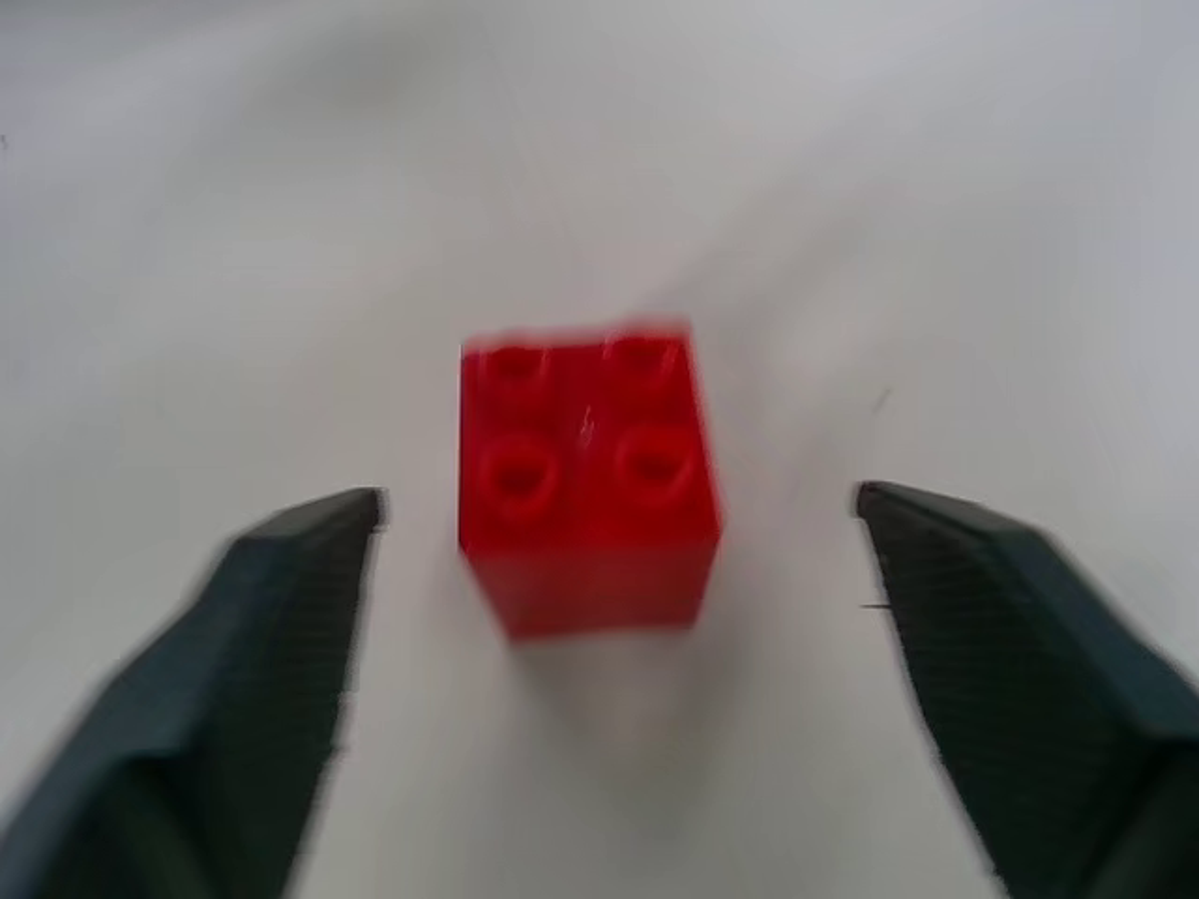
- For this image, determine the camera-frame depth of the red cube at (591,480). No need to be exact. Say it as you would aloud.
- Ten centimetres
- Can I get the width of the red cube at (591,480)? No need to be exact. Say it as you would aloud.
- Three centimetres
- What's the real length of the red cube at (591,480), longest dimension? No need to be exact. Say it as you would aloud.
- Five centimetres
